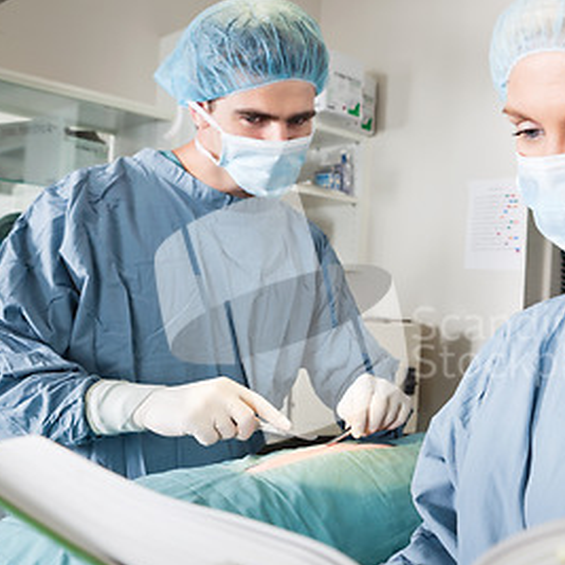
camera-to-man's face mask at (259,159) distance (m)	1.44
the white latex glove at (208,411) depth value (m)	1.14
